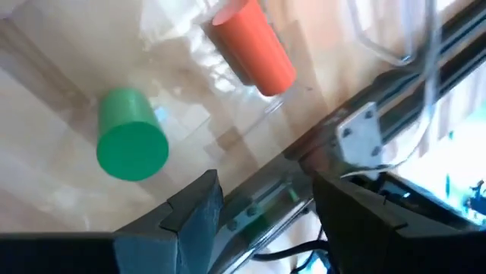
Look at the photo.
<question>If the image were rotated 180 degrees, which side of the green cylinder at column 132, row 149 would the orange cylinder at column 244, row 30 be on, left or right?</question>
<answer>left</answer>
<question>In a swap of the green cylinder at column 132, row 149 and the orange cylinder at column 244, row 30, is the green cylinder at column 132, row 149's trip across the image toward the left or right?</question>
<answer>right</answer>
<question>Sweeping upward from the bottom border of the picture, would the green cylinder at column 132, row 149 be reached before the orange cylinder at column 244, row 30?</question>
<answer>yes</answer>
